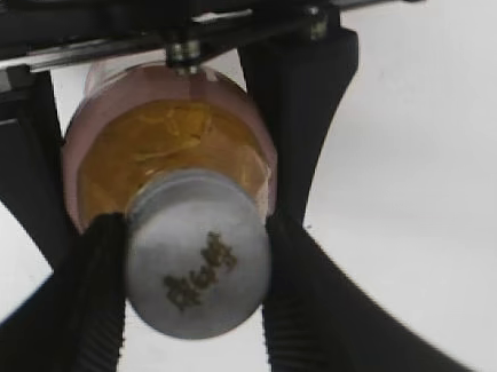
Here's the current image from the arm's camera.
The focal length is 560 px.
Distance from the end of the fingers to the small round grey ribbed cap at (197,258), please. 1.9 cm
